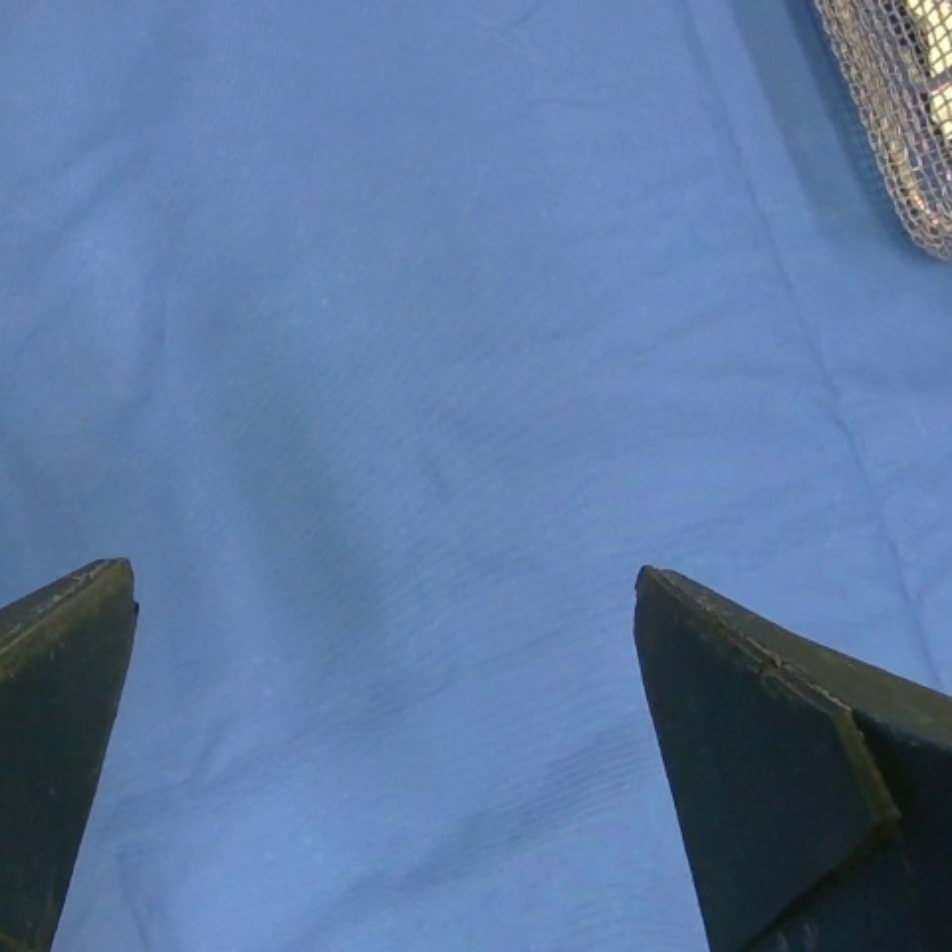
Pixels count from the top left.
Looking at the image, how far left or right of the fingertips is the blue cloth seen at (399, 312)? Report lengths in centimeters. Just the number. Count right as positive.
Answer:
0.4
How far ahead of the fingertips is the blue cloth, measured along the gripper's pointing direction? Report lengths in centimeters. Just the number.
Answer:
15.8
